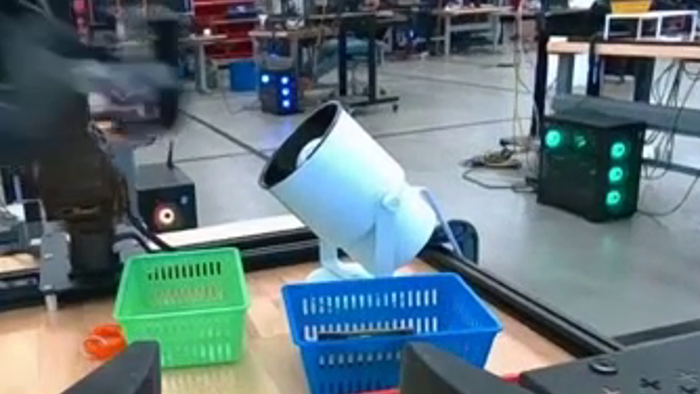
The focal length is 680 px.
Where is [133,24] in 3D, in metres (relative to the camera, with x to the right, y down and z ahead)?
(-0.103, -0.082, 0.318)

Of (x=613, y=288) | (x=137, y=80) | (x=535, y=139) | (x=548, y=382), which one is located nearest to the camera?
(x=548, y=382)

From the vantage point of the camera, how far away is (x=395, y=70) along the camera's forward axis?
5629 mm

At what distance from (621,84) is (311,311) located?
363.7 cm

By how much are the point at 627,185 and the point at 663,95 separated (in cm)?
59.3

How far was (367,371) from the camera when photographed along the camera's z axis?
50.8cm

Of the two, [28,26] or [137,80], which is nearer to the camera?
[28,26]

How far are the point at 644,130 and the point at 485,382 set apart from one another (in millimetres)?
3702

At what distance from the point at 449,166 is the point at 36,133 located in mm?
4105

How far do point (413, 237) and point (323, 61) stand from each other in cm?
485.1

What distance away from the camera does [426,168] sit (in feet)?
13.87

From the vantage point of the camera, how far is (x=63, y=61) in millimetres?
265

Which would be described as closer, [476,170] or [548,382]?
[548,382]

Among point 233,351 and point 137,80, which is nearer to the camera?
point 137,80

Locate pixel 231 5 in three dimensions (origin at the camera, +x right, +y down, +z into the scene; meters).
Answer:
(-0.864, -1.377, 4.958)

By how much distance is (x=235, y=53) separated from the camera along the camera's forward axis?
5.11 m

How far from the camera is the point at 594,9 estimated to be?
11.559 feet

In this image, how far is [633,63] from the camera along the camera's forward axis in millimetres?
3757

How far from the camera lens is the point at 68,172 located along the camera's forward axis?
664 millimetres

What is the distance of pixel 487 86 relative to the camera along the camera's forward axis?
5.44m

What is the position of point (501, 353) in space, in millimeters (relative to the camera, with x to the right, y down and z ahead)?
(124, 131, 591)

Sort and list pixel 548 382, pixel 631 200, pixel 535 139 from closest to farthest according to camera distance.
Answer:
1. pixel 548 382
2. pixel 631 200
3. pixel 535 139

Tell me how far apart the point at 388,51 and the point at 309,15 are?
28.24 inches
